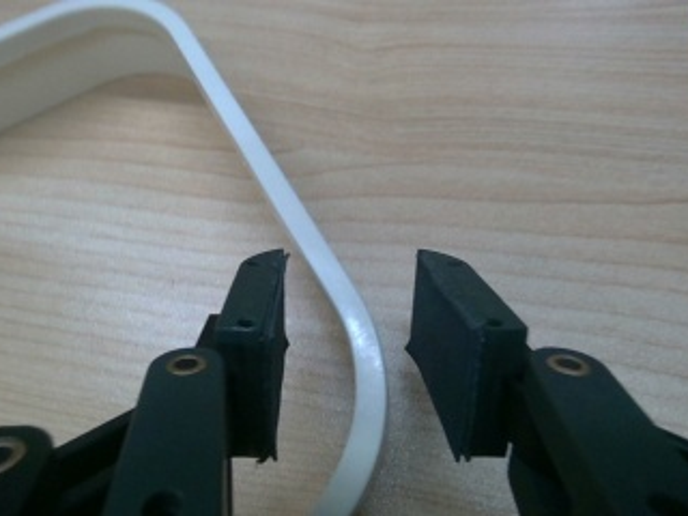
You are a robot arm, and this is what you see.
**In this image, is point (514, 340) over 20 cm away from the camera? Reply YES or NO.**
NO

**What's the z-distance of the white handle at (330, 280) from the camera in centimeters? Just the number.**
10.5

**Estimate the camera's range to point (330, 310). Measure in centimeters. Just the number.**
13.1

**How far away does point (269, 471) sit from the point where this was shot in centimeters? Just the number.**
11.5

